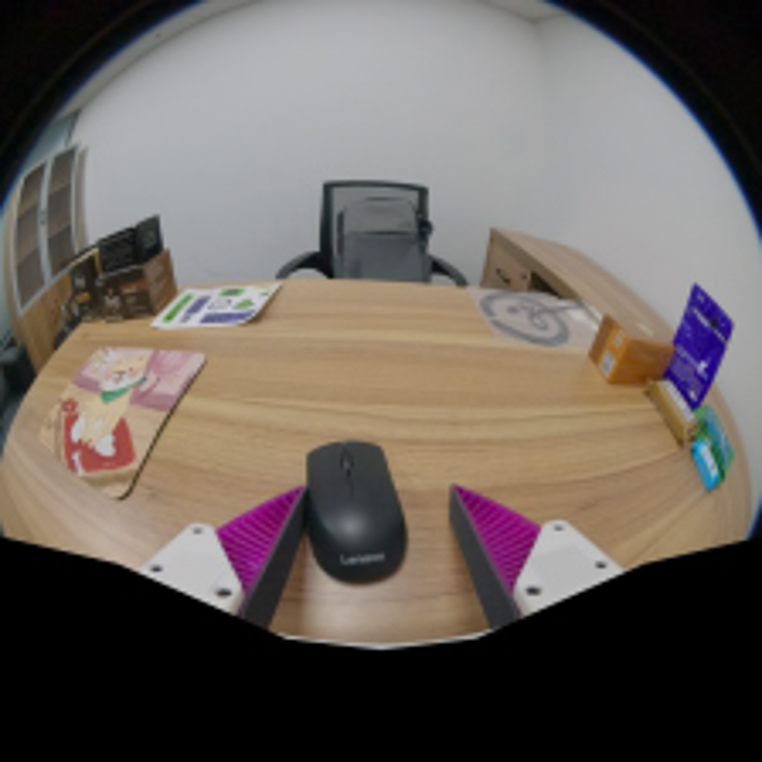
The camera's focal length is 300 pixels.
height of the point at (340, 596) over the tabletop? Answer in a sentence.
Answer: Its height is 0 millimetres.
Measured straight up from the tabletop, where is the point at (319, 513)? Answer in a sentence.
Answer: It's 34 millimetres up.
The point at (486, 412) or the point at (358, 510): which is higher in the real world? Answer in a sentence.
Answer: The point at (358, 510) is higher.
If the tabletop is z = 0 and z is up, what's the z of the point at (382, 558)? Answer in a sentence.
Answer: It's 27 millimetres up.
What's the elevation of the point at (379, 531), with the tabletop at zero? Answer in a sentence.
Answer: Its height is 36 millimetres.
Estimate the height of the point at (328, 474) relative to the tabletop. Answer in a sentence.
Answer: Its height is 35 millimetres.
